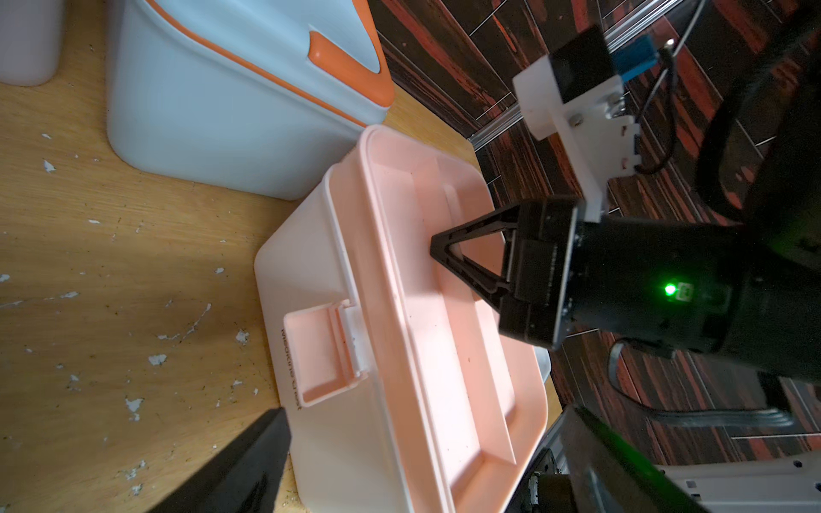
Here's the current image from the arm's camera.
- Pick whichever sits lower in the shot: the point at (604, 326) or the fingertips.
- the fingertips
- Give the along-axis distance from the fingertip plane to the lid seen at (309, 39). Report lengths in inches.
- approximately 5.7 in
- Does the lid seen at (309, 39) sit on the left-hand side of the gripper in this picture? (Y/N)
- Y
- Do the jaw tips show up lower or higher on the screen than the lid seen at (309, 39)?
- lower
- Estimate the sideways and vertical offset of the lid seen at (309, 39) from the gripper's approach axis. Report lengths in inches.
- 2.6 in to the left, 4.7 in up
